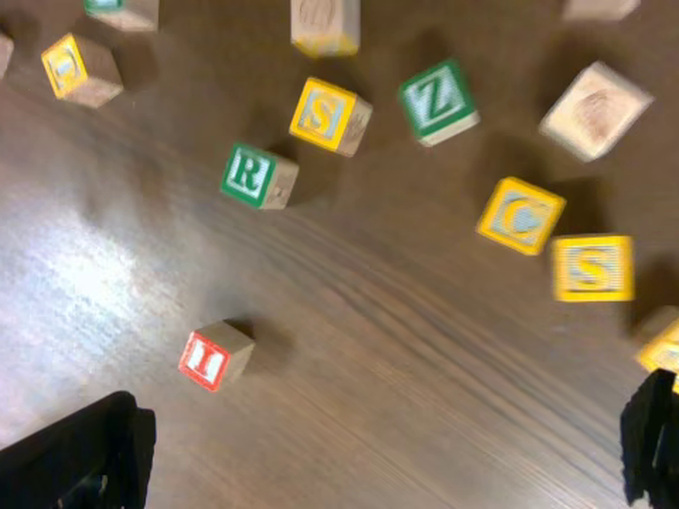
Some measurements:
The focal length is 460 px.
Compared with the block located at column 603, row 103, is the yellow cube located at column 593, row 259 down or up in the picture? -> Down
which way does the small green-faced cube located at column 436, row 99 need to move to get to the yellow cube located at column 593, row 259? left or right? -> Right
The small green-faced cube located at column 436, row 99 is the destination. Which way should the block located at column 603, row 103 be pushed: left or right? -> Left
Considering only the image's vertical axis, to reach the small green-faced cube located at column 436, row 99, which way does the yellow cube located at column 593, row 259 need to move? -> Up
